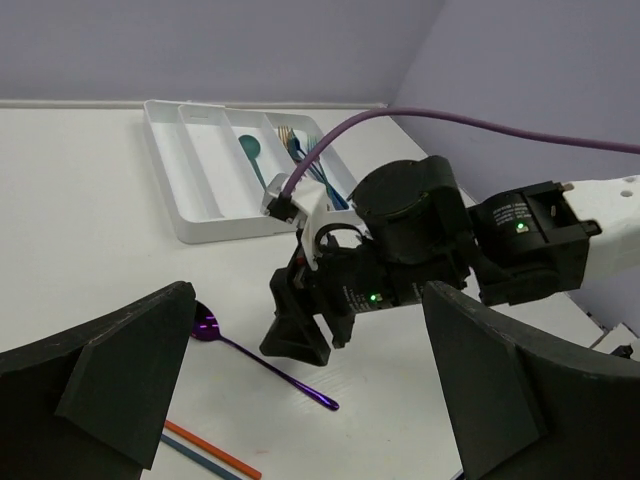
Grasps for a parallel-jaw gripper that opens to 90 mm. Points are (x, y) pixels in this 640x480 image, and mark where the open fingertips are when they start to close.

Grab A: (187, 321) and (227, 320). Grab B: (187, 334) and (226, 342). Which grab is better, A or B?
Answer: A

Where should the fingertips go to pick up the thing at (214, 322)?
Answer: [[180, 322], [233, 324]]

